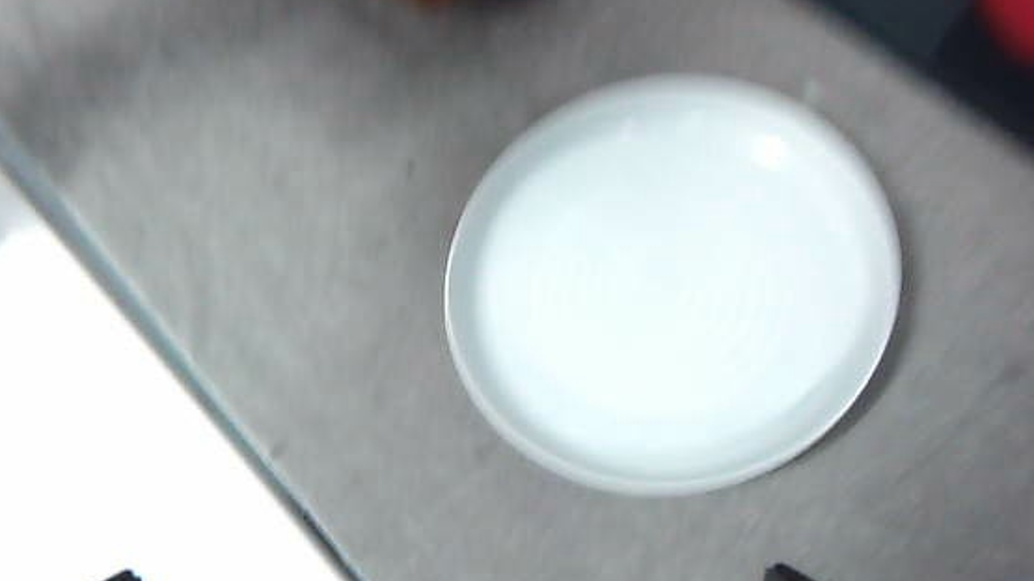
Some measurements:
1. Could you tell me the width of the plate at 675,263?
About 186 mm across.
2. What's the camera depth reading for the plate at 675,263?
Somewhere near 370 mm.
